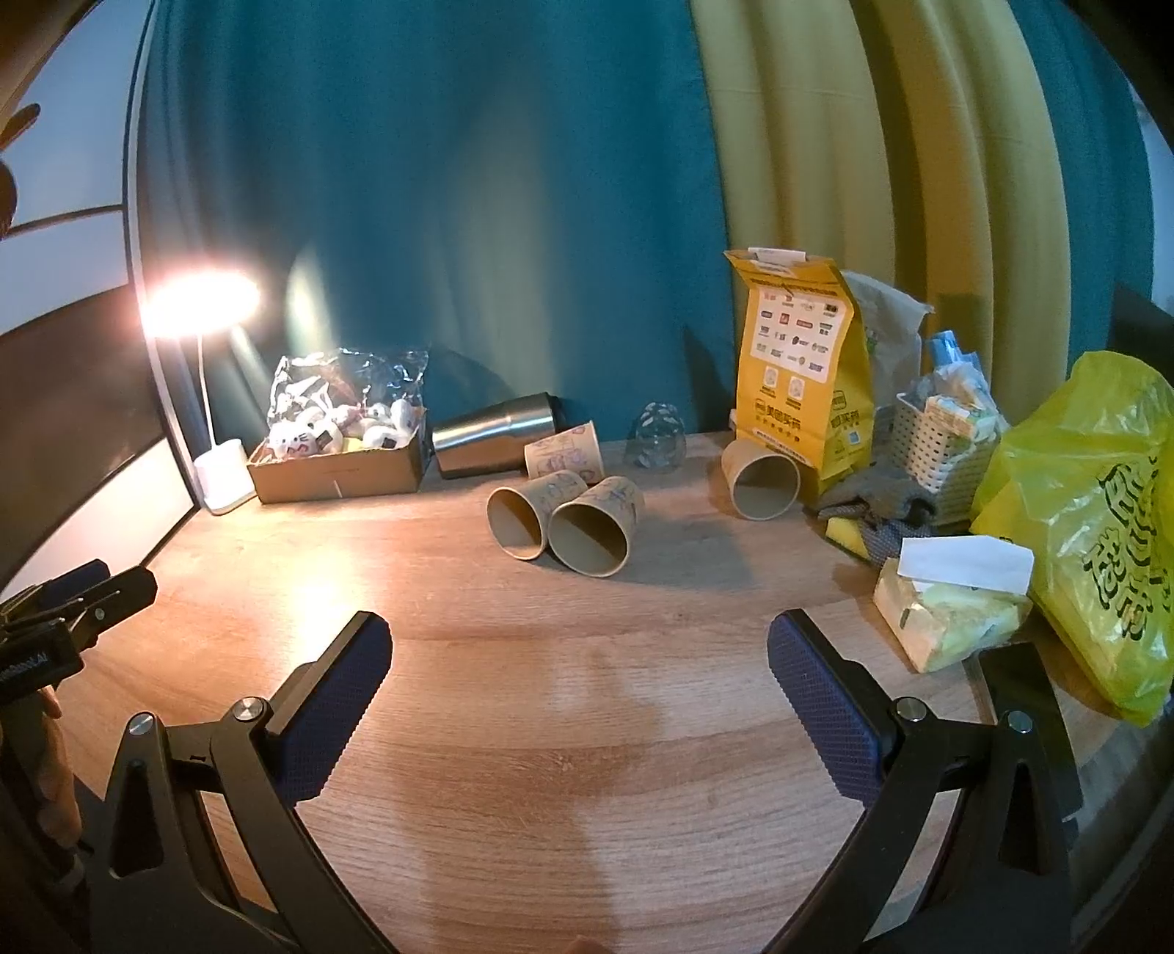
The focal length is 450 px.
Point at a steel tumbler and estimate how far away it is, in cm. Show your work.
Pixel: (494, 434)
Endpoints: (435, 450), (559, 425)
Size in pixels = √((559 − 435)² + (450 − 425)²) = 126 px
Actual size ≈ 15.5 cm
Depth = focal length × actual size ÷ size in pixels = 450 × 15.5 ÷ 126 = 55.4 cm
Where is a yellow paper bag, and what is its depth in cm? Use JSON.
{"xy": [800, 368], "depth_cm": 40.4}
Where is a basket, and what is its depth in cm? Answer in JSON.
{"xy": [943, 434], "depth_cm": 32.7}
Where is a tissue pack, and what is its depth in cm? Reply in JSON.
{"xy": [954, 610], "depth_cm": 23.0}
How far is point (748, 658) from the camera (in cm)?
29.5
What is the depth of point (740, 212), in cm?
49.1
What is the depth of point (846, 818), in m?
0.172
